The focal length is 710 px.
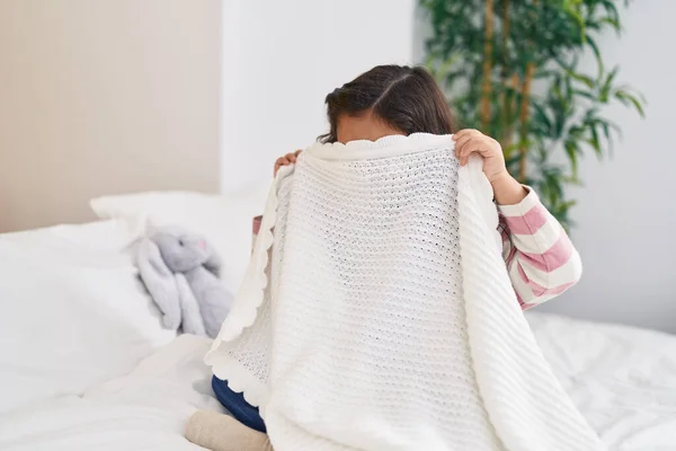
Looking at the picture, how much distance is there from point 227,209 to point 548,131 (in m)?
1.41

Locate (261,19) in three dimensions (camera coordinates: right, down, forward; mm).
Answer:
(-221, -599, 2068)

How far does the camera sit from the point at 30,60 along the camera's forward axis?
2188mm

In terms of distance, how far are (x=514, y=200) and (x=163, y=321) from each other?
31.4 inches

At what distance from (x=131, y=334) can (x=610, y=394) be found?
3.15 feet

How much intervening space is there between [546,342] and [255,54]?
3.72 ft

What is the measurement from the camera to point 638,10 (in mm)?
2592

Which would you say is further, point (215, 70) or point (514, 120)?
point (514, 120)

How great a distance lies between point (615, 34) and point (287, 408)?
2.26 meters

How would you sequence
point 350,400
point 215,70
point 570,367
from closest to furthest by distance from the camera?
point 350,400
point 570,367
point 215,70

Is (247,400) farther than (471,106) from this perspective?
No

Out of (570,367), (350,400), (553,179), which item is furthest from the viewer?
(553,179)

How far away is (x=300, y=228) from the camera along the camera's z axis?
1085 millimetres

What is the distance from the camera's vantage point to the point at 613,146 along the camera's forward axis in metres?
2.70

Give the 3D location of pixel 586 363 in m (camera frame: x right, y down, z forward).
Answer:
(0.57, 0.32, 1.64)

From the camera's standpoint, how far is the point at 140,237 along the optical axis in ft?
5.17

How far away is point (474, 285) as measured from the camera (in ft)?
3.07

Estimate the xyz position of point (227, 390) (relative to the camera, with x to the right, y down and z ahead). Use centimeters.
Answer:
(-18, 27, 118)

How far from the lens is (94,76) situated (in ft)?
6.87

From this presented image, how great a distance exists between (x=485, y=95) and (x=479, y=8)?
416 millimetres

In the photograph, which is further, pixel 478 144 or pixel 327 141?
pixel 327 141

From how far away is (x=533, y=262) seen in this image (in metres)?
1.05

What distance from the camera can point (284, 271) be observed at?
3.44ft
